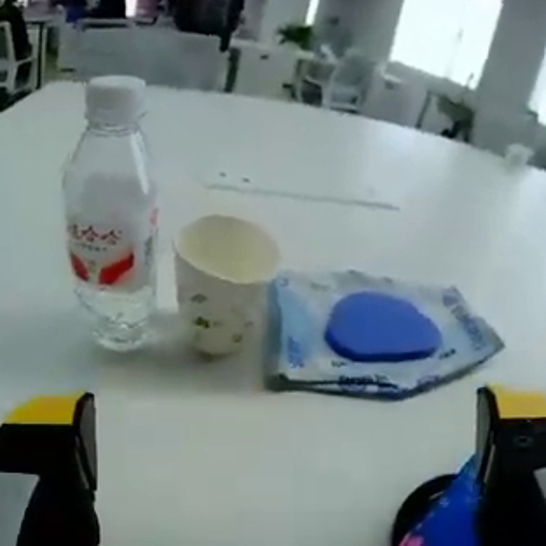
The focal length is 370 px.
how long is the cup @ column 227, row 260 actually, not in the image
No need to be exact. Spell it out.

four inches

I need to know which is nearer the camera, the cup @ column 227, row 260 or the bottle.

the bottle

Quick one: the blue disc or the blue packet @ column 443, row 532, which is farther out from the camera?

the blue disc

